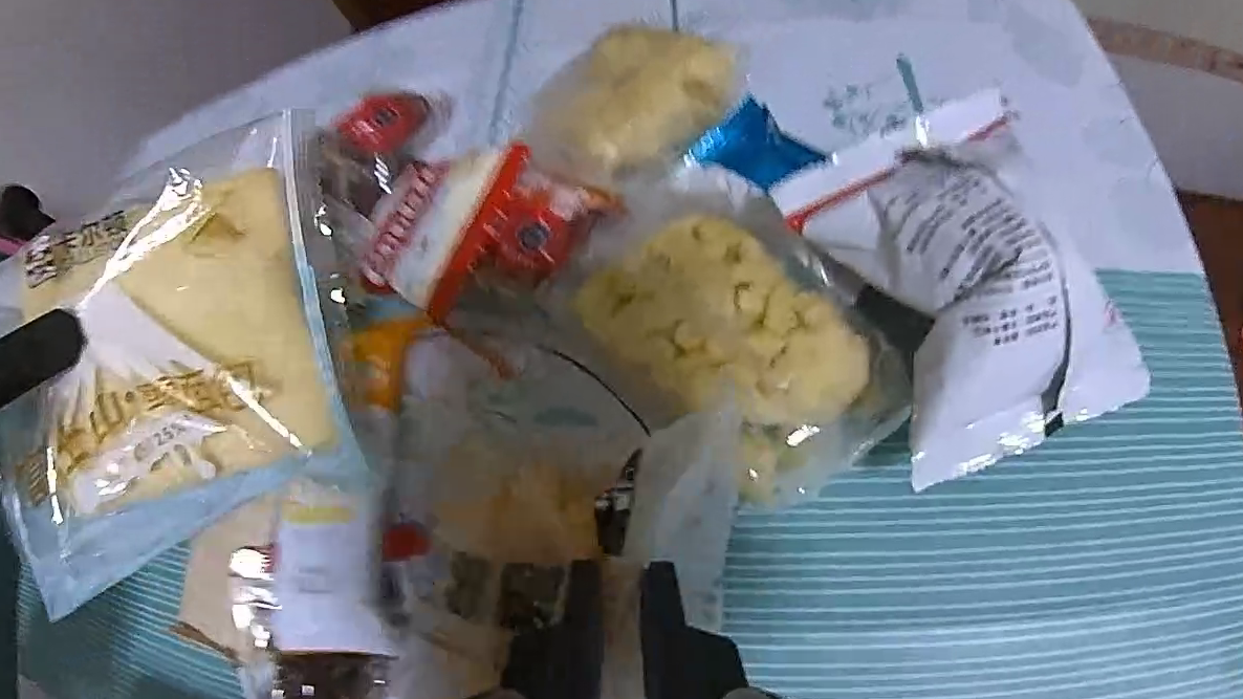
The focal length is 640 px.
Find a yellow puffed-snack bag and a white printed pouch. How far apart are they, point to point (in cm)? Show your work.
Yellow puffed-snack bag: pixel (723, 321), depth ≈ 18.2 cm
White printed pouch: pixel (996, 310), depth ≈ 13.2 cm
Offset in the image plane ≈ 5.9 cm
Depth offset = 18.2 − 13.2 = 5.0 cm
Total distance = √(offset in the image plane² + depth offset²) = √(5.9² + 5.0²) = 7.7 cm
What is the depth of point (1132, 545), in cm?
15.3
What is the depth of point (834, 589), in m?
0.178
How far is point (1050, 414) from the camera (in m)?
0.146
